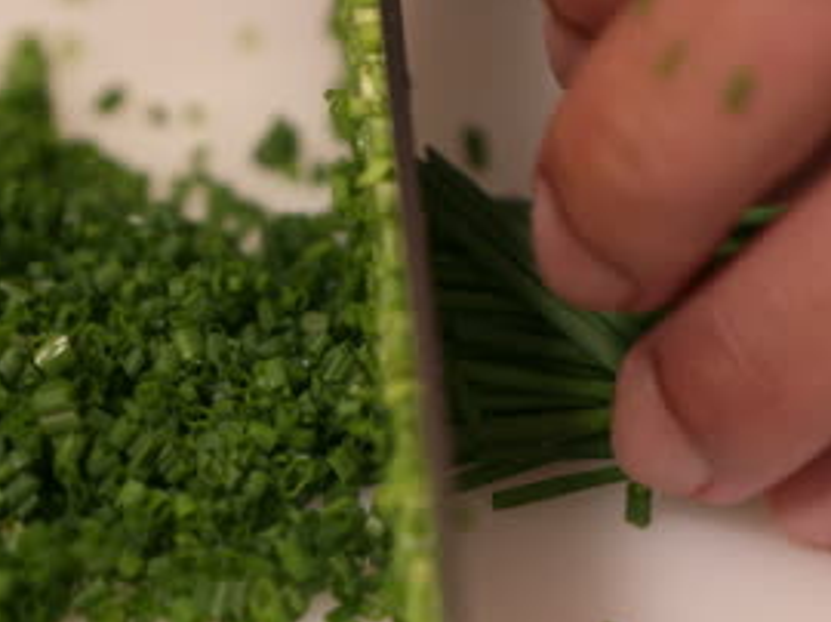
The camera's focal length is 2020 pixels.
Need depth of the chive piece on board @ (558, 488) from the camera. Report lengths in cm.

Close to 18 centimeters.

I want to know how far the point at (118, 438) is from the camera. Report lengths in cm.

Somewhere near 18 centimeters.

Seen from the camera, which is farther off, the point at (220, 241) or the point at (737, 411)?

The more distant is the point at (220, 241).

How far is the chive piece on board @ (558, 488) to the point at (50, 389), in cm?

My estimate is 5 centimeters.

Estimate depth: the point at (50, 389). Report lengths in cm.

Somewhere near 18 centimeters.

What's the spatial distance between the point at (118, 438) and the point at (737, 411), in cm?

5 centimeters or so.

